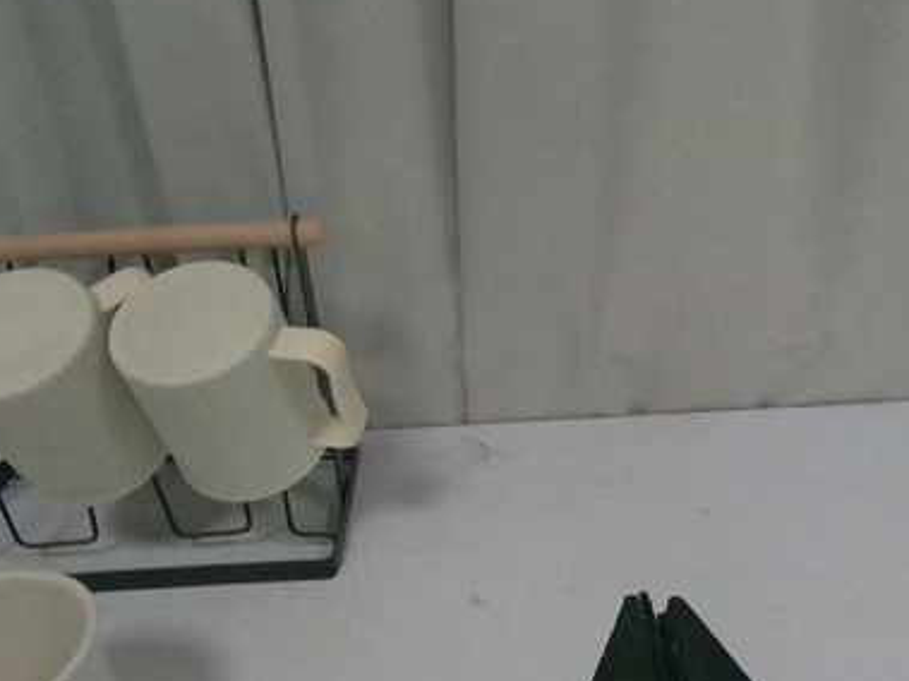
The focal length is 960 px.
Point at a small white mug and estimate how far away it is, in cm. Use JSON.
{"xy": [17, 358], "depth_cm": 41.4}
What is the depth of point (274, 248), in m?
0.484
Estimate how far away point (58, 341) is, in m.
0.418
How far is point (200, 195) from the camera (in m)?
0.520
